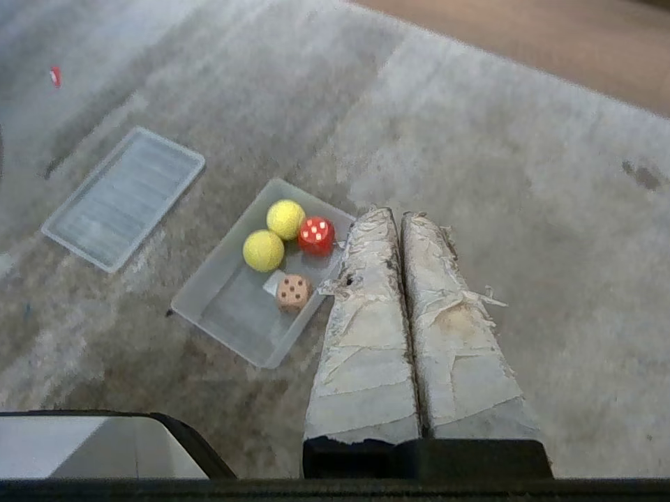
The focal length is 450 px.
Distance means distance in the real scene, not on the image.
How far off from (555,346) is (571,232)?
20.7 centimetres

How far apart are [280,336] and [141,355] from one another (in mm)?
223

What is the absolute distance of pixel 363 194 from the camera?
2.681 feet

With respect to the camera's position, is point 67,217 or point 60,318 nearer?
point 60,318

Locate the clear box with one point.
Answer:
(225, 306)

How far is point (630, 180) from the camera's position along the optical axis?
0.783m

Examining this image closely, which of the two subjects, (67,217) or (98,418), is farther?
(67,217)

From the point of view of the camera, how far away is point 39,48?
1082mm

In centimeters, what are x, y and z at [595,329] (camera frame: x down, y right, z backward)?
(12.3, 40.6, -67.7)

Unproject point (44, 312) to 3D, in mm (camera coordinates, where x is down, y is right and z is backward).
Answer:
(103, -489, -775)

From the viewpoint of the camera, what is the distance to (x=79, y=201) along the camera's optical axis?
0.870 meters

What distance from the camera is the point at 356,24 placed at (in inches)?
40.26

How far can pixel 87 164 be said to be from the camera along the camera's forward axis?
90.9 cm

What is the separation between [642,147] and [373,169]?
508 millimetres

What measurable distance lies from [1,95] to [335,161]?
2.535 ft

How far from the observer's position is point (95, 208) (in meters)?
0.858

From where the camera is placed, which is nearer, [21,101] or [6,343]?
[6,343]

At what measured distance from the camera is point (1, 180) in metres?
0.912
